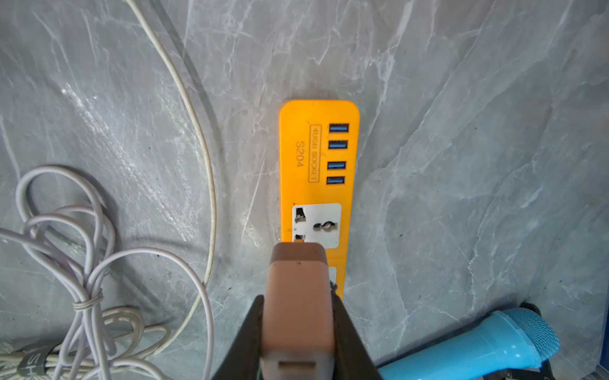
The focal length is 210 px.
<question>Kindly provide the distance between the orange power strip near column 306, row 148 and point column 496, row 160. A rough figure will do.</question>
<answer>about 179mm</answer>
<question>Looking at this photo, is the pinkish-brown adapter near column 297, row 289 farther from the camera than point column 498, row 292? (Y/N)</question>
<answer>N</answer>
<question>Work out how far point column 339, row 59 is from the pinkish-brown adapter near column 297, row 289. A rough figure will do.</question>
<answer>about 136mm</answer>
